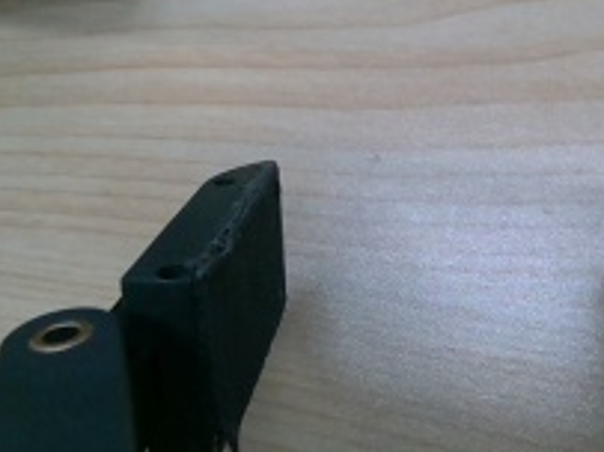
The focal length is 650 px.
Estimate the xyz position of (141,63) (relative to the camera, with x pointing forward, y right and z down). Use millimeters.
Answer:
(146, -34, -35)

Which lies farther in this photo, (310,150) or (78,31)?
(78,31)

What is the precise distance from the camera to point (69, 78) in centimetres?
14.8

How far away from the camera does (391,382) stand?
10.4cm

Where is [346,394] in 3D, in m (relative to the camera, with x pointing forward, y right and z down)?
(0.105, 0.007, 0.027)

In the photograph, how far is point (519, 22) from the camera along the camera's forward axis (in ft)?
0.44

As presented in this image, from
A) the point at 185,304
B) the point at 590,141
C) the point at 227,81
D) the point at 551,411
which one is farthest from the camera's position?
the point at 227,81

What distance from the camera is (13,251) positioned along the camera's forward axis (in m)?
0.13

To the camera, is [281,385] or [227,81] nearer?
[281,385]

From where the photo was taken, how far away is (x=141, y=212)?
129 millimetres

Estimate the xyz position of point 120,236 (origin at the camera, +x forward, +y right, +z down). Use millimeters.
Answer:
(127, -33, 2)

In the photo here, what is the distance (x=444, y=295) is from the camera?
0.357ft

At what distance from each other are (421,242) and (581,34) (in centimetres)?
6.0

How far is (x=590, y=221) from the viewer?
4.30 inches

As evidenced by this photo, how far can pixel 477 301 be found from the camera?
107 mm

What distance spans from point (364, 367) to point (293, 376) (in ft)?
0.04

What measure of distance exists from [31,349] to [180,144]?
7.4cm

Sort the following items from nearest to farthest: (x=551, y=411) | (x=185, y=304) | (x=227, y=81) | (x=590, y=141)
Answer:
(x=185, y=304)
(x=551, y=411)
(x=590, y=141)
(x=227, y=81)

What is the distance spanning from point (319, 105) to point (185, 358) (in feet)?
0.25

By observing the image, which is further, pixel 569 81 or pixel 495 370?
pixel 569 81

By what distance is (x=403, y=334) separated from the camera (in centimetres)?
10.7

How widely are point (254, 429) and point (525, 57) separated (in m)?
0.09
